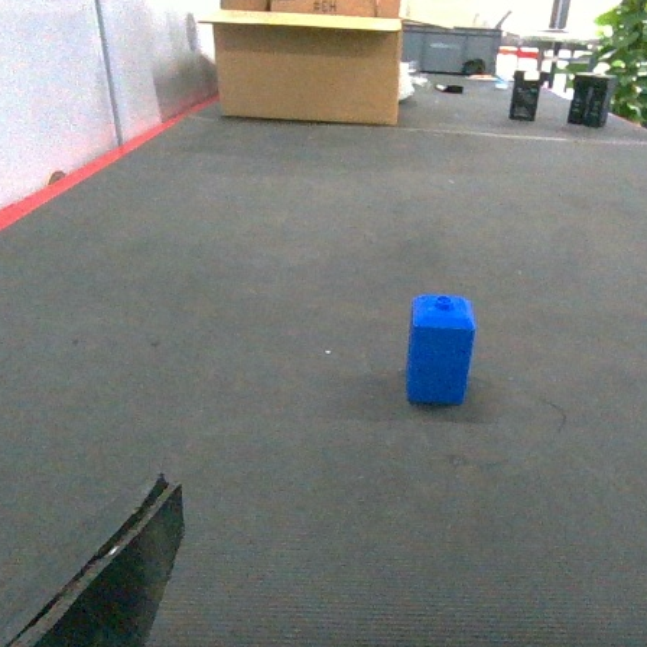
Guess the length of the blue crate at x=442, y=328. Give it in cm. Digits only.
8.3
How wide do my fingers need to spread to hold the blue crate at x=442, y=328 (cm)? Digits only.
4.6
